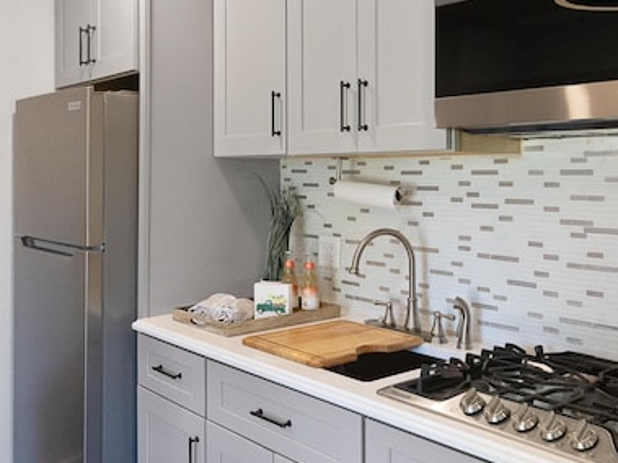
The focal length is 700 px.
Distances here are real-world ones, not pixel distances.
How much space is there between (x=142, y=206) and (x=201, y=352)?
2.01 ft

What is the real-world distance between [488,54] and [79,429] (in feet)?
5.98

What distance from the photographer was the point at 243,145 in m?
2.49

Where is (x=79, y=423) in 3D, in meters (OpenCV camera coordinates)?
(-0.79, 0.66, 2.43)

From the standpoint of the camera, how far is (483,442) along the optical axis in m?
1.31

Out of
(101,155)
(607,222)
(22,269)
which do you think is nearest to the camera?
(607,222)

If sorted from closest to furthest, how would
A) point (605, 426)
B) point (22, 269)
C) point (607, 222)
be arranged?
1. point (605, 426)
2. point (607, 222)
3. point (22, 269)

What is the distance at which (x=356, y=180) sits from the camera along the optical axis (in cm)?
249

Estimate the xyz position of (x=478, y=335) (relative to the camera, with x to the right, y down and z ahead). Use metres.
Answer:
(0.51, 0.31, 2.10)

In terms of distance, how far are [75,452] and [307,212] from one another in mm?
1203

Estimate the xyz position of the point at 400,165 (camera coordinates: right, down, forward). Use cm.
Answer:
(31, -22, 234)

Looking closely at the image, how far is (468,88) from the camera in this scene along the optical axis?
5.52ft

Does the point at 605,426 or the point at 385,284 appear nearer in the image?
the point at 605,426

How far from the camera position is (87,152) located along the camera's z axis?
92.6 inches

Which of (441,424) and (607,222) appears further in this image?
(607,222)

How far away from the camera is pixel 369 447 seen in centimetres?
158

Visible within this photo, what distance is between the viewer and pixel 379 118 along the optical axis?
1.96m

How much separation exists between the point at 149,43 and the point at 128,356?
1092mm

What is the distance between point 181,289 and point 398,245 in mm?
811

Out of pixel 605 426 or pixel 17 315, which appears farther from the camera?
pixel 17 315

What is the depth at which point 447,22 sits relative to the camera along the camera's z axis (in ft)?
5.65

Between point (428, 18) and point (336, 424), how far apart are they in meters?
1.05

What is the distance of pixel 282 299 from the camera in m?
2.36
